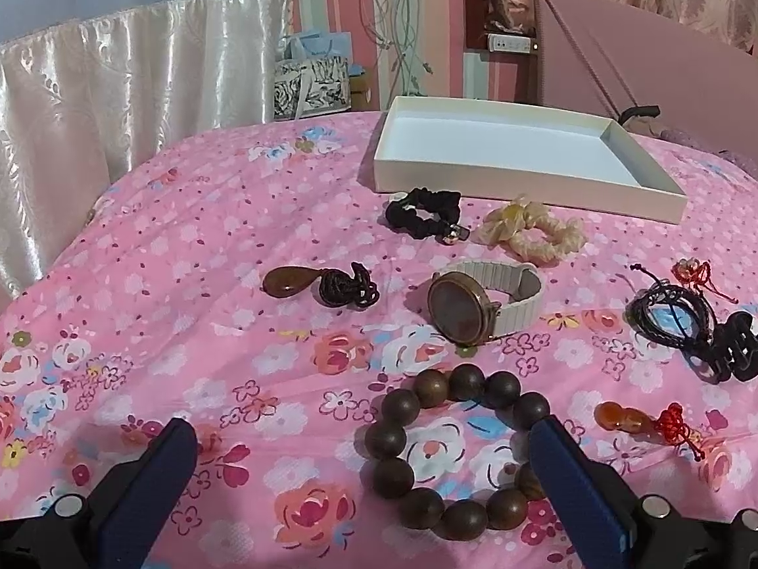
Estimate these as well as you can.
1. Is the watch more than 10 cm wide? Write 1 for yes and 0 for no.
0
2. Camera-relative depth: does the white tray at pixel (479,148) move closer or farther to get to the brown pendant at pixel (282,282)?
closer
3. quick one: does the watch move right or left to get to the brown pendant?
left
4. If someone dragged the watch to the white tray at pixel (479,148), would that drag bring the object closer to the camera or farther from it?
farther
5. Seen from the wrist camera, is moving the white tray at pixel (479,148) toward the brown pendant a move to the right or to the left?
left
6. As seen in the frame, should the white tray at pixel (479,148) be carried up or down to reach the brown pendant?
down
7. For the watch to reach the white tray at pixel (479,148), which vertical direction in the image does it need to move?
up
